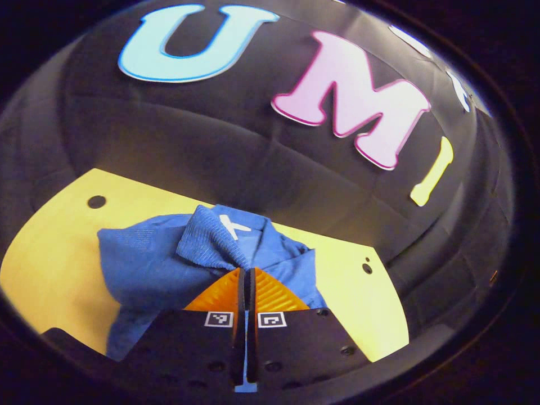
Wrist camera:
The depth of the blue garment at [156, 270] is 22.9 cm.
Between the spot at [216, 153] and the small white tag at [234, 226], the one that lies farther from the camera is the small white tag at [234, 226].
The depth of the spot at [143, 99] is 26.5 cm.
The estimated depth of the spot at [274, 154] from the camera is 39.4 cm.
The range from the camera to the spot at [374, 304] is 40.1 cm.
